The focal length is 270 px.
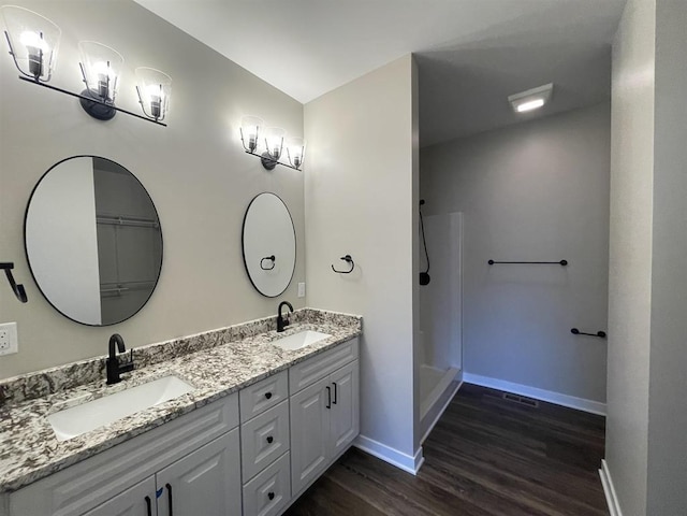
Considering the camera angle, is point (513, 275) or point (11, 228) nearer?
point (11, 228)

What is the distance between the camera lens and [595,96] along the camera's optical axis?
2160mm

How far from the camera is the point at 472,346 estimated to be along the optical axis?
115 inches

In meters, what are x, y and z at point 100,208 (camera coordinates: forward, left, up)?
(1.26, 1.13, 0.23)

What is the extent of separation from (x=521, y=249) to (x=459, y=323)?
0.97 meters

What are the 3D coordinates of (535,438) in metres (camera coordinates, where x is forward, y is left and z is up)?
(2.04, -1.45, -1.36)

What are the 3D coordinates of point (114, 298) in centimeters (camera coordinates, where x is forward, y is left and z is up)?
(129, 109, -19)

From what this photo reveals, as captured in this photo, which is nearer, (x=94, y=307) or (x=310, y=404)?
(x=94, y=307)

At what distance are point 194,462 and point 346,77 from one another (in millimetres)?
2355

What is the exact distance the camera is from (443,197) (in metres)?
3.06

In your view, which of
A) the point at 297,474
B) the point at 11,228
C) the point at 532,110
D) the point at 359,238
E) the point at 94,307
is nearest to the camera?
the point at 11,228

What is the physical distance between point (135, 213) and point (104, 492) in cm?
113

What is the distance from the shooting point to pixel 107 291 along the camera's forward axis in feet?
4.17

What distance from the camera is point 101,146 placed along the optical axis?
1261mm

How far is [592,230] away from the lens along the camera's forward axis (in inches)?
91.3

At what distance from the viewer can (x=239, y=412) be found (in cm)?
120

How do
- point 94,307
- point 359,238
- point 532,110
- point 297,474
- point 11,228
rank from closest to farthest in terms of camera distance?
point 11,228 < point 94,307 < point 297,474 < point 359,238 < point 532,110

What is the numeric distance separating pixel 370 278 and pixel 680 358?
143cm

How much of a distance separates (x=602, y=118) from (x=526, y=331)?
1.94 m

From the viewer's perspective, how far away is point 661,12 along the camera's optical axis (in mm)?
1021

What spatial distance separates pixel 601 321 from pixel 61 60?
3.83 metres

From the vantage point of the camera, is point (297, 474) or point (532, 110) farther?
point (532, 110)

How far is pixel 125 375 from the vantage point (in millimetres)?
1245
